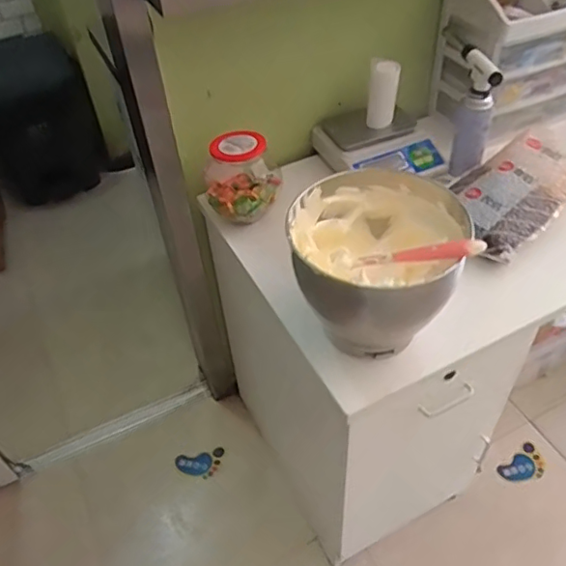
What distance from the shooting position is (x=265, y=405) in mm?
1641

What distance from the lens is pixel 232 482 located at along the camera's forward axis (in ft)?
5.16

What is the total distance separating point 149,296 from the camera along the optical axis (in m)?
2.18

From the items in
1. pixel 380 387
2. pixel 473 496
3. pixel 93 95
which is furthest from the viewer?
pixel 93 95

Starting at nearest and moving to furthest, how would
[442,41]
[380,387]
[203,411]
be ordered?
[380,387]
[442,41]
[203,411]

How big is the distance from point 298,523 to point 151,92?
1.12 m

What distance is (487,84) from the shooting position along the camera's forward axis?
3.444ft

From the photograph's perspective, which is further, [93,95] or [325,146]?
[93,95]

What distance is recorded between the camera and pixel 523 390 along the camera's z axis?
5.637 ft

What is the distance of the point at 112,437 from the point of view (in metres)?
1.65

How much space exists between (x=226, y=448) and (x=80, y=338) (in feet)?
2.49

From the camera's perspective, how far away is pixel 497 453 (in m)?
1.58

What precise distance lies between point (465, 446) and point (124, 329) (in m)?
1.34

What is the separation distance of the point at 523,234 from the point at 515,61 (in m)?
0.42

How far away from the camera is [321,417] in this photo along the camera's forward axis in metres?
1.52

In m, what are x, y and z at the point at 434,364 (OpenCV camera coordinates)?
(0.232, 0.125, 0.852)

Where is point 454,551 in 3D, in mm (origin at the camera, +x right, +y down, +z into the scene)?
(444, 694, 1439)

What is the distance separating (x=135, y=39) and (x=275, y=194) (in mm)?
378

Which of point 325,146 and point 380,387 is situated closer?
point 380,387

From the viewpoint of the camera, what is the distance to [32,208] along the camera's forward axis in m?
2.57

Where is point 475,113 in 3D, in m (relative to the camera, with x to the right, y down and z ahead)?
(0.379, -0.334, 1.095)

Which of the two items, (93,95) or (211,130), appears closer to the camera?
(211,130)

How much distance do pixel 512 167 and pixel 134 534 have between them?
1274 mm
